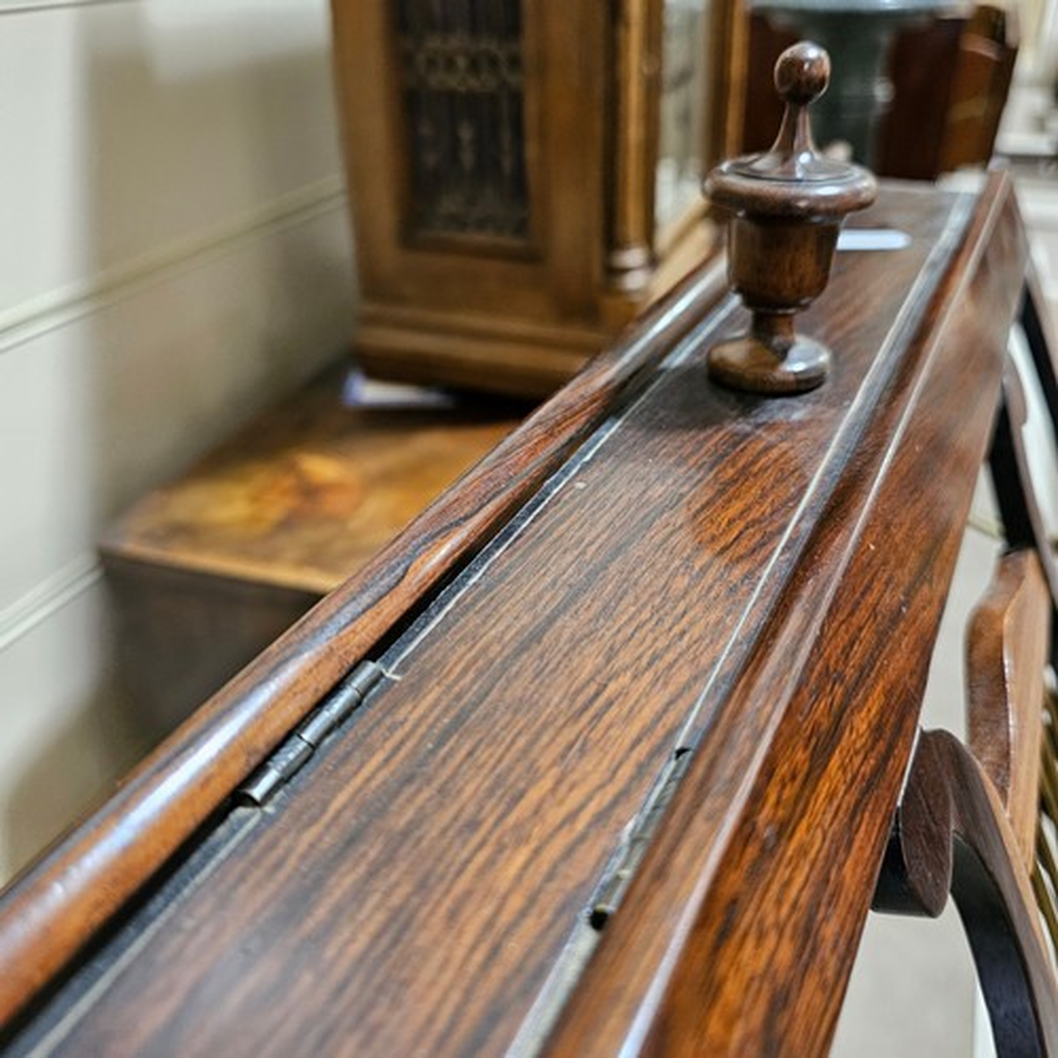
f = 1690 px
Depth reading at the brass hinge near (635, 841) (inches)? Format: JSON -> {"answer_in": 17.3}
I'm wondering how far pixel (553, 650) is from pixel (147, 790). [inches] Format: JSON -> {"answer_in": 5.3}
Tell me: pixel (147, 790) or the turned wooden finial, which is nearer the camera? Format: JSON -> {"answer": "pixel (147, 790)"}
Please tell me the depth of the hinge pin near (312, 735) as seen from the camera. [inches] Format: JSON -> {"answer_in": 18.6}
Which is farther out, pixel (1004, 754) or pixel (553, 650)? Format: JSON -> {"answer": "pixel (1004, 754)"}
